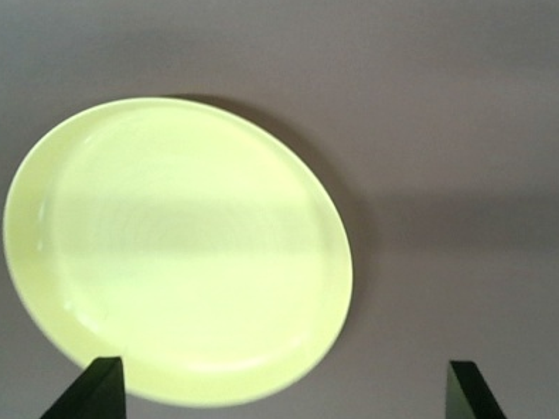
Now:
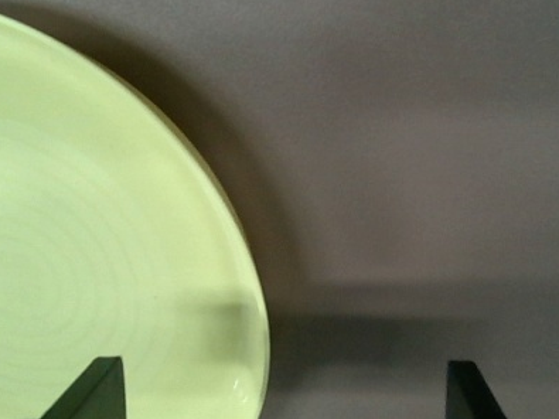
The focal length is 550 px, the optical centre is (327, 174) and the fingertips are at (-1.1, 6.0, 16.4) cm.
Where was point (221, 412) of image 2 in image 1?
[315, 318]
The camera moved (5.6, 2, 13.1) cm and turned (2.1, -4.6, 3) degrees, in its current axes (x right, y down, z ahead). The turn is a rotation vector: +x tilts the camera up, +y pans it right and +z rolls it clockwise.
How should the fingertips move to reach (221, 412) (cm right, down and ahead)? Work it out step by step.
In image 1: (315, 318)
Lens distortion: small
With the camera's turn undone = (315, 318) rotated by (-2.1, 4.6, -3) degrees = (367, 339)
Disparity in x = 367 - 221 = 146 px
Pixels from centre = 367 - 327 = 40 px
Depth = (focal length * move right - pixels from centre * move ahead) / disparity = (550 * 5.6 - 40 * 13.1) / 146 = (3080 - 524) / 146 = 2556 / 146 = 17.5 cm
Right of the camera = (x - centre x) * depth / focal length = (221 - 327) * 17.5 / 550 = -3.4 cm
Down from the camera = (y - centre y) * depth / focal length = (412 - 174) * 17.5 / 550 = 7.6 cm
Offset = (right, down, depth) - fingertips = (-3.4, 7.6, 17.5) - (-1.1, 6.0, 16.4) = (-2.3, 1.6, 1.1) cm
Would closing now pinch that exact spot? maybe
